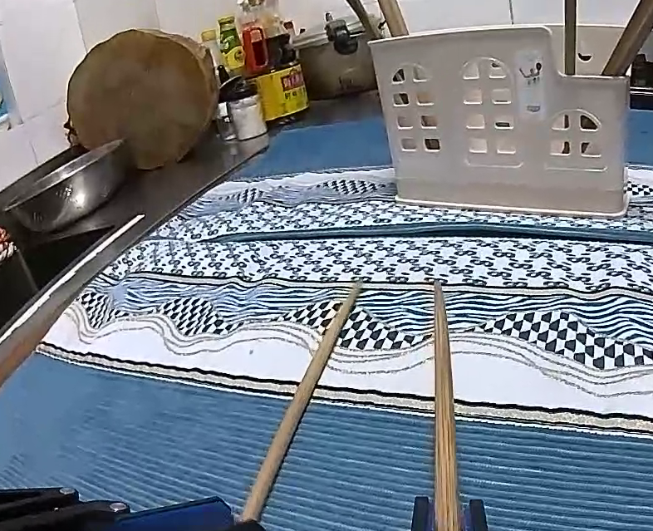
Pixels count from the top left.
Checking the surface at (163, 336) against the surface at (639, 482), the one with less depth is the surface at (639, 482).
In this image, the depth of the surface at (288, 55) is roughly 101.3 cm.
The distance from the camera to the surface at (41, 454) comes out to 28.1 cm.
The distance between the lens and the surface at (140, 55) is 90.1 cm.
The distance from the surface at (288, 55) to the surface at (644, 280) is 91.8 cm.
